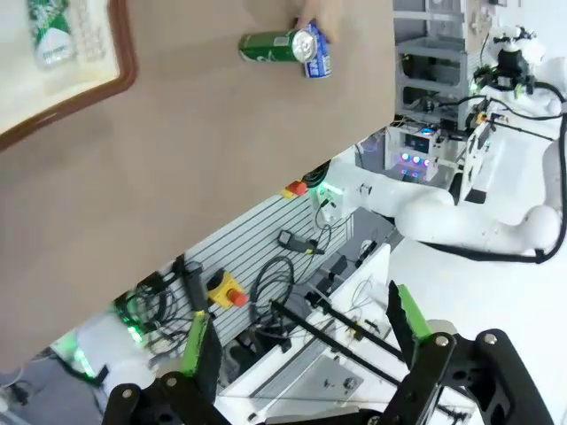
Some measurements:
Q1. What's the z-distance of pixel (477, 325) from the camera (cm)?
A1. 265.4 cm, roughly.

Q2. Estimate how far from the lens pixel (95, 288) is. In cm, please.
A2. The depth is 46.3 cm.

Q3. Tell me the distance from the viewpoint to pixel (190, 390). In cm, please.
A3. That's 10.4 cm.

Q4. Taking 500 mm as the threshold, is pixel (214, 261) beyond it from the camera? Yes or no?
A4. Yes

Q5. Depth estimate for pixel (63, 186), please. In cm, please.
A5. 37.4 cm, roughly.

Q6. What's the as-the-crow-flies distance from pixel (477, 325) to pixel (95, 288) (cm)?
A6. I'd say 326.1 cm.

